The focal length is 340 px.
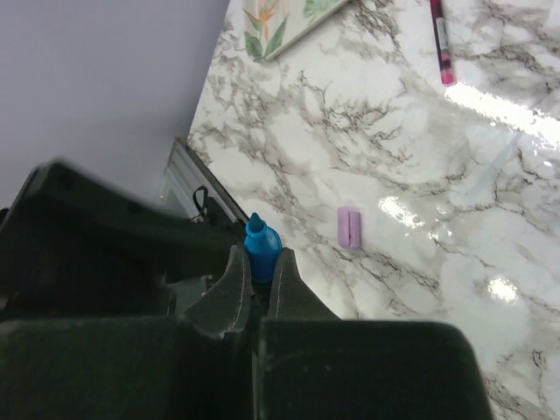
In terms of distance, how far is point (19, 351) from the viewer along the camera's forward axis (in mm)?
32

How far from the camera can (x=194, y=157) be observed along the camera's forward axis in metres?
0.657

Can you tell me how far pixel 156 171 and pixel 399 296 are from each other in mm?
573

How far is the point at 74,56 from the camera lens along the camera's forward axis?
1.746 feet

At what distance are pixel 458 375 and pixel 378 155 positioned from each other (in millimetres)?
347

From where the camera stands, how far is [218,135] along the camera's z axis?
59.7cm

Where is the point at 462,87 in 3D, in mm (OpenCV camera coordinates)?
(157, -108, 296)

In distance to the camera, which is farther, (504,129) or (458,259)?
(458,259)

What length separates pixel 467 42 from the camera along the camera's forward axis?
29.4 cm

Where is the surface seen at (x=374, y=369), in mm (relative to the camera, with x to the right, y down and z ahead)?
(8, 14, 30)

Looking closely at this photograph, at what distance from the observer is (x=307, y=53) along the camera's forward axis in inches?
17.28

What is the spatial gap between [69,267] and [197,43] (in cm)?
57.2

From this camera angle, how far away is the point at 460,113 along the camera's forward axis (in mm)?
297

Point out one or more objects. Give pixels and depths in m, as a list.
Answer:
- thin red pen [442, 38]: 0.302 m
- purple cap [348, 227]: 0.365 m

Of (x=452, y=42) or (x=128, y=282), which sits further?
(x=452, y=42)

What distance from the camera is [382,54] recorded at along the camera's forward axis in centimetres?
35.6

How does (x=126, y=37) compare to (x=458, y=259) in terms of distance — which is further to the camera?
(x=126, y=37)

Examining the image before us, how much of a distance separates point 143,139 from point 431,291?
585 mm
